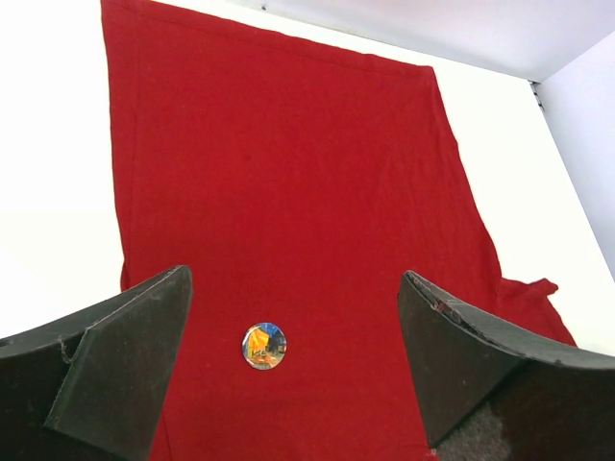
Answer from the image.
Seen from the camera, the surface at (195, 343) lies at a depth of 33.8cm.
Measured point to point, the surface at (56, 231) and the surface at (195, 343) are 15.4cm apart.
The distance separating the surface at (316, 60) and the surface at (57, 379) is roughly 54.6cm.
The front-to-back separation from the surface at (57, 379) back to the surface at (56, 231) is 25.2cm.
